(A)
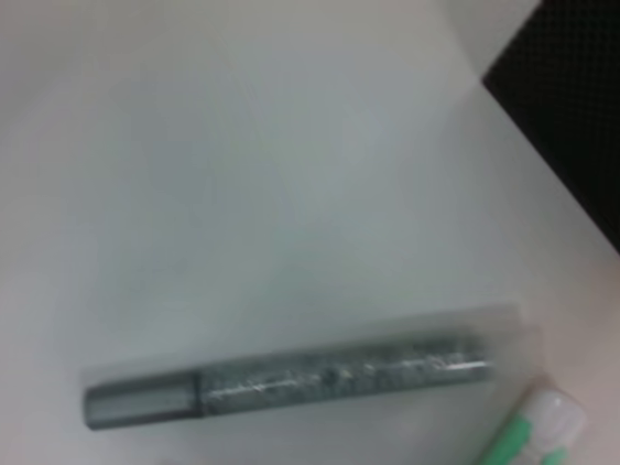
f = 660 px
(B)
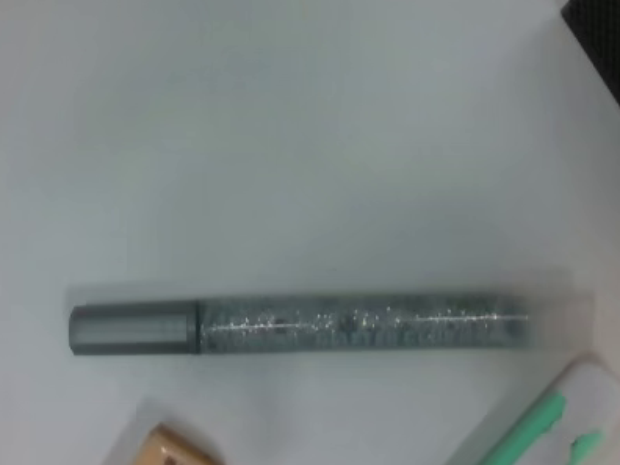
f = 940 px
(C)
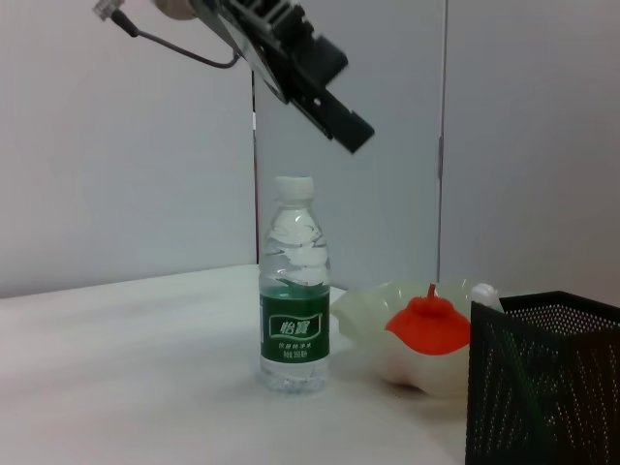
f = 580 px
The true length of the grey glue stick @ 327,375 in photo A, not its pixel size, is 12 cm.
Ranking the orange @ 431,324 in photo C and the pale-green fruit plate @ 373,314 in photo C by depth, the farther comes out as the pale-green fruit plate.
